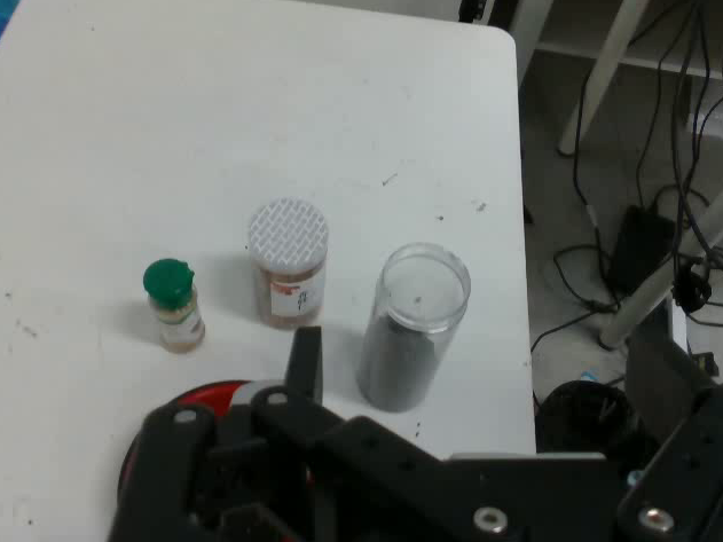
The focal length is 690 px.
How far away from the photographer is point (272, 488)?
0.444ft

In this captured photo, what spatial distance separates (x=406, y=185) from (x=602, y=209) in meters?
0.81

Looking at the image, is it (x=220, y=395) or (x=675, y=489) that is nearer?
(x=675, y=489)

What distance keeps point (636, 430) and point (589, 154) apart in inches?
27.20

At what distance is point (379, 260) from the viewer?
0.68 m

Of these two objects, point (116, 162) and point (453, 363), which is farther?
point (116, 162)

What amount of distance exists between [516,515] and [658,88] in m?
1.68

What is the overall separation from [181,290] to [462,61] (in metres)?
0.47

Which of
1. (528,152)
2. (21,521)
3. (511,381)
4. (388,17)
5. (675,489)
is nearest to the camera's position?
(675,489)

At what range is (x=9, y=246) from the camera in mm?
651

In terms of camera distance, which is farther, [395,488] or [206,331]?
[206,331]

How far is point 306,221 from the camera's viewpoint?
55.2cm

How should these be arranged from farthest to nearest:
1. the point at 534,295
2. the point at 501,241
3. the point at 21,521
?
the point at 534,295 > the point at 501,241 > the point at 21,521

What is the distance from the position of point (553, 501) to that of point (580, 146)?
4.857 feet

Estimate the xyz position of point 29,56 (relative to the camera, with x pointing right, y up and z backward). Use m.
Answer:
(-0.368, 0.238, -0.774)

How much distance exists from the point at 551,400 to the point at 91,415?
0.72 m

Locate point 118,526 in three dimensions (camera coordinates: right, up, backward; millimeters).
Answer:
(-34, -36, -99)

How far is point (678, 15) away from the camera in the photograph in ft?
4.53

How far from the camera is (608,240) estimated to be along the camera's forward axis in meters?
1.37

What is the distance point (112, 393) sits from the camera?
0.59m

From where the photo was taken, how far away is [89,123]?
73.3 cm

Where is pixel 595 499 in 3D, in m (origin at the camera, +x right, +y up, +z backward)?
(0.036, -0.035, -0.107)

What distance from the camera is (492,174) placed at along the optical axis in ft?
2.43
